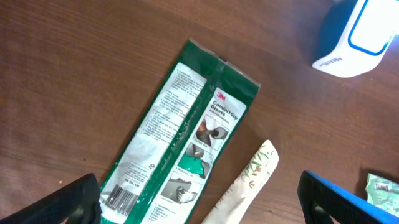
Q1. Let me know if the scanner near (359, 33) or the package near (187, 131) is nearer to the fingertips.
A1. package

